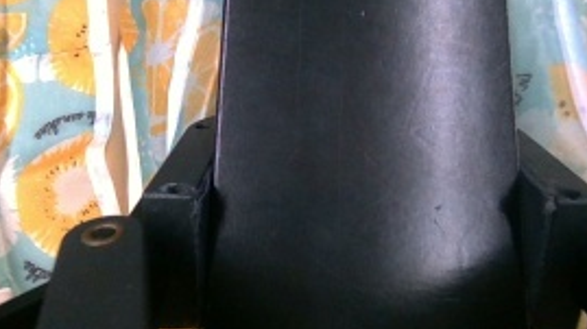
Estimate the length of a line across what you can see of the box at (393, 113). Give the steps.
Real size ≈ 5.0 cm
Edge pixels: (221, 113), (511, 113)
Apparent size = 511 - 221 = 290 px
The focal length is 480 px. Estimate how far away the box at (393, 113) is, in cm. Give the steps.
Depth = focal length · real size / apparent size = 480 · 5.0 / 290 = 8.3 cm
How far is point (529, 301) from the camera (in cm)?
7.5
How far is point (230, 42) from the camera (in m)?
0.084
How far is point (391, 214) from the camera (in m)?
0.078
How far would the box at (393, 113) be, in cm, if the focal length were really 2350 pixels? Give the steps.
Depth = focal length · real size / apparent size = 2350 · 5.0 / 290 = 40.5 cm
